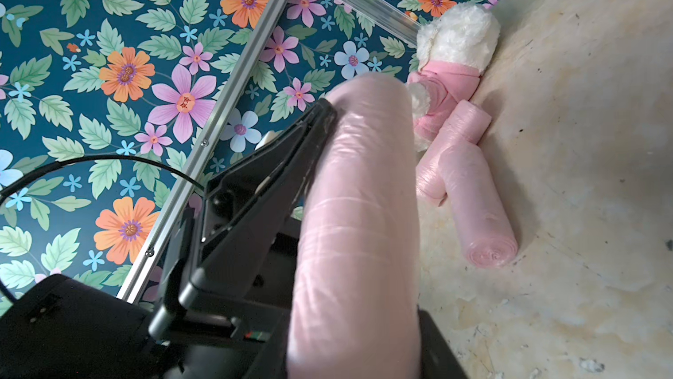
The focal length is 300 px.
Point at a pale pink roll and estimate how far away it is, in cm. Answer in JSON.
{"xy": [485, 234], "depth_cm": 26.8}
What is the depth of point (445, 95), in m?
0.434
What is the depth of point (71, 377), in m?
0.134
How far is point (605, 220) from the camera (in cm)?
21.7
